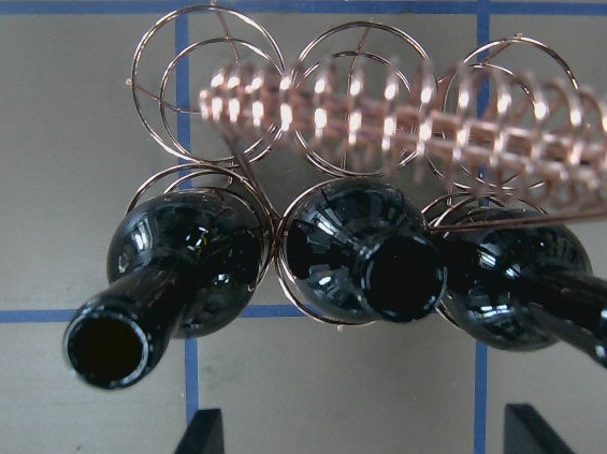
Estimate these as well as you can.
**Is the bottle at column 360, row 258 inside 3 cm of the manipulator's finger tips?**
No

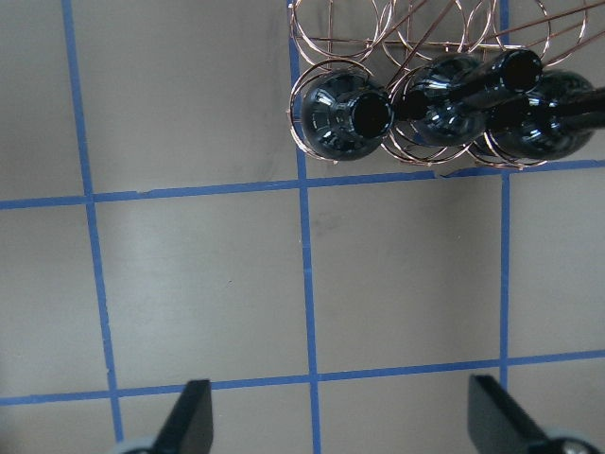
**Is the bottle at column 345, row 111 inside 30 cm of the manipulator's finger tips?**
Yes

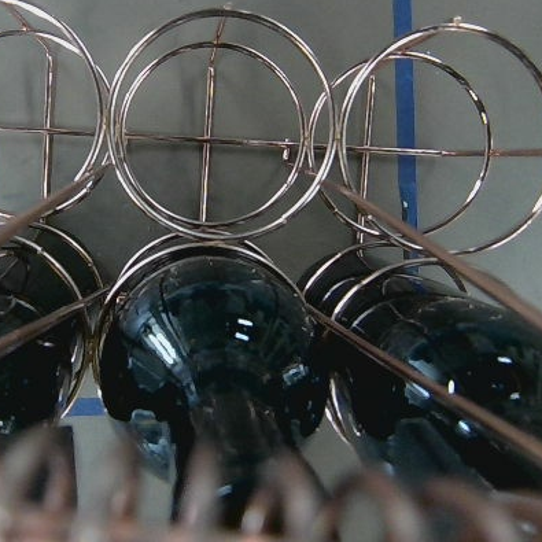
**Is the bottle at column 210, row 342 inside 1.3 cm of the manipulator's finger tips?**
No

